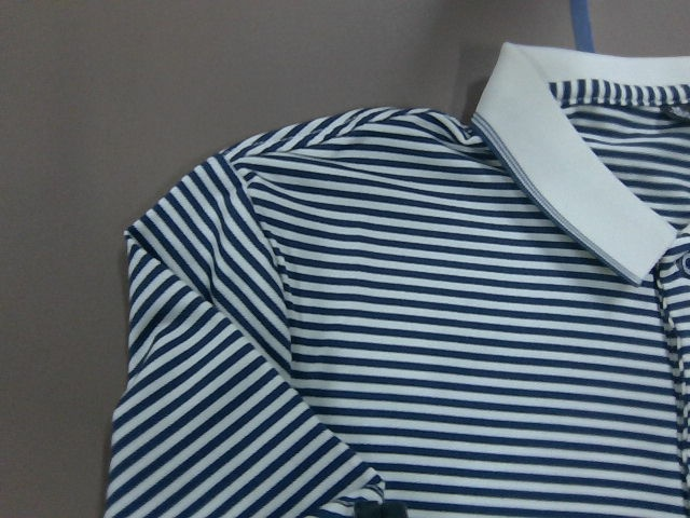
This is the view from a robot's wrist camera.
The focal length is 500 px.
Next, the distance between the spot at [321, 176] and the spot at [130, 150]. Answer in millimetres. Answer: Around 79 mm.
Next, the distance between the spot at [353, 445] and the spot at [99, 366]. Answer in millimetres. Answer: Around 98 mm.
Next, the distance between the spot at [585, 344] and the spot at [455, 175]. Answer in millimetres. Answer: Around 91 mm.
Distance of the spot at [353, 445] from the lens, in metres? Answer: Its depth is about 0.187 m.
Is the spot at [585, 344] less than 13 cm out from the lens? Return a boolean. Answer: false
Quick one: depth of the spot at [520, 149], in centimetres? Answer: It's 21.8 cm away.
